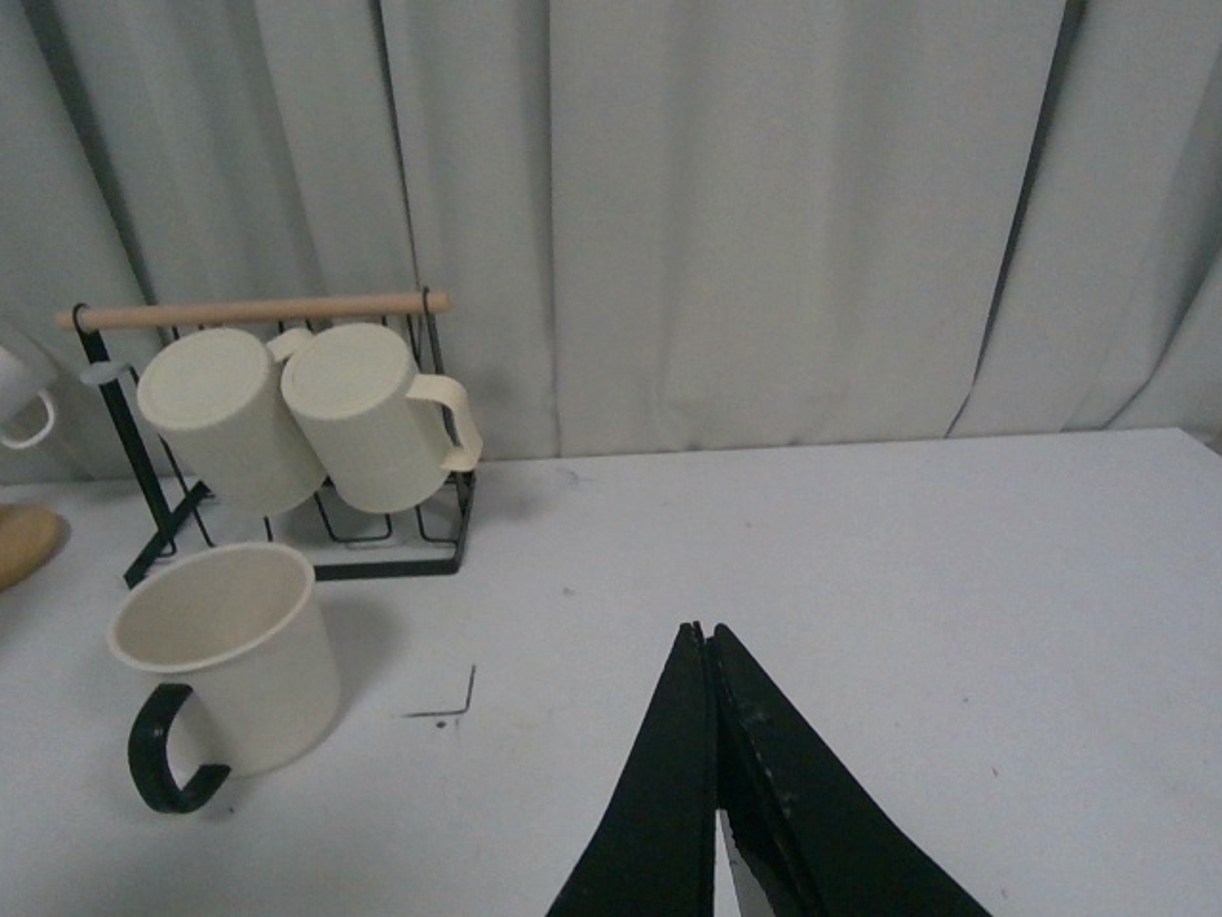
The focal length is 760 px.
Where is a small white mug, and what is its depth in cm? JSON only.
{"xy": [210, 390], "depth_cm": 42.4}
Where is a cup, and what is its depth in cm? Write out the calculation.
Position in the image: (222, 629)
Opposite edges: (196, 556), (246, 774)
Apparent span = sqrt((246 - 196)**2 + (774 - 556)**2) = 224 px
Physical span ~ 11.5 cm
Distance from the camera = focal length * physical span / apparent span = 760 * 11.5 / 224 = 39.0 cm
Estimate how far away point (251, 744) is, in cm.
36.9
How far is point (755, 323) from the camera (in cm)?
58.1
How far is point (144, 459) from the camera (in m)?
0.524
